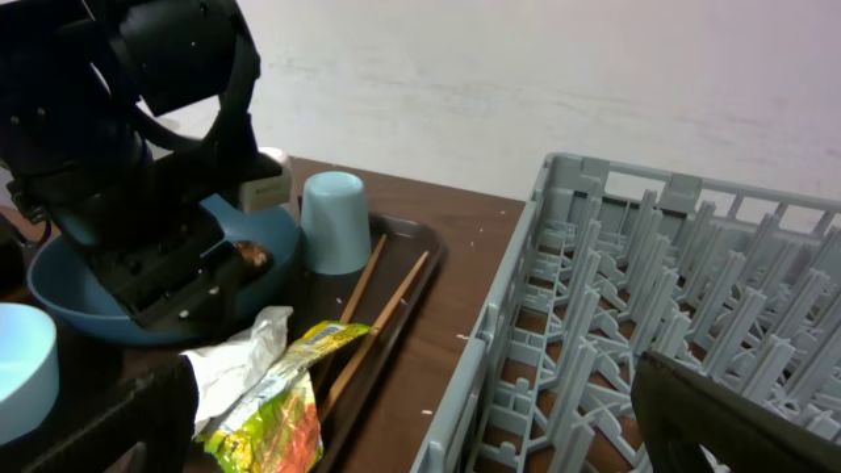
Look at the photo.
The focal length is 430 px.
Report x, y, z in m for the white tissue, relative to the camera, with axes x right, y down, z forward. (-0.116, 0.081, 0.266)
